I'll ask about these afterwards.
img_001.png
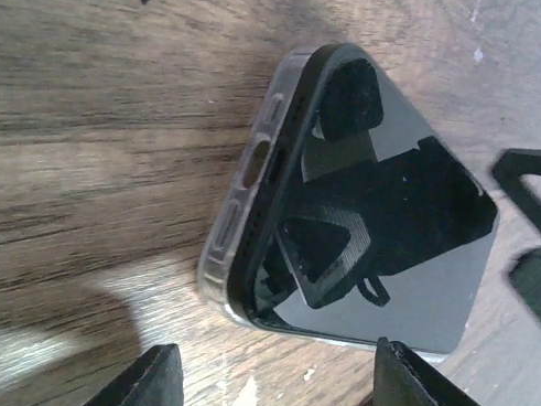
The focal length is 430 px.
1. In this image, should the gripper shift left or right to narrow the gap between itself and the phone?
right
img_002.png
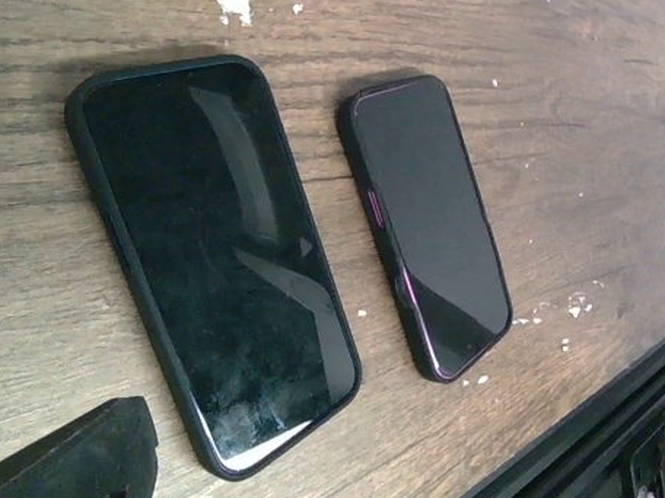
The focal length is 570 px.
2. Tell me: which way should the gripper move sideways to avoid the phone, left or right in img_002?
right
